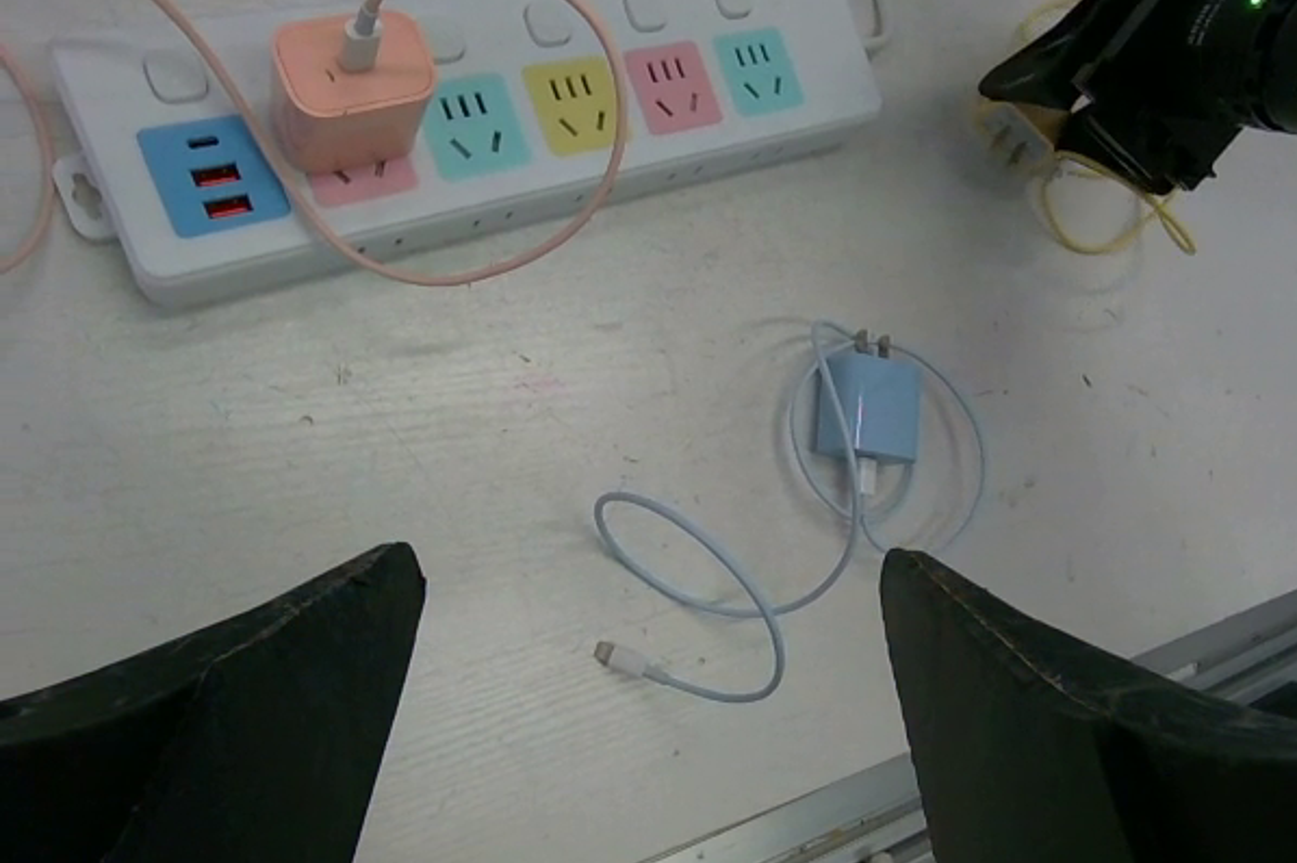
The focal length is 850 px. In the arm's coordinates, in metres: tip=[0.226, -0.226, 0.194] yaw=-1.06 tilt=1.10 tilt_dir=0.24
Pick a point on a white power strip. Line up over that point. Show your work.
White power strip: pixel (753, 79)
Where the gripper would land: (434, 580)
Offset right in the picture: about 0.109 m
Offset up in the picture: about 0.204 m
Picture right, in the arm's axes = (cos(yaw), sin(yaw)) = (cos(-1.06), sin(-1.06)) = (0.489, -0.872)
Picture up, in the arm's axes = (-sin(yaw), cos(yaw)) = (0.872, 0.489)
Move = offset right * picture right + offset up * picture up = 0.109 * (0.489, -0.872) + 0.204 * (0.872, 0.489) = (0.231, 0.005) m
Target = tip + move = (0.226, -0.226) + (0.231, 0.005) = (0.457, -0.221) m
Length of the move = sqrt(0.231^2 + 0.005^2) = 0.231 m
Lined up before moving (within 0.02 m)? 0.231 >= 0.02, so no
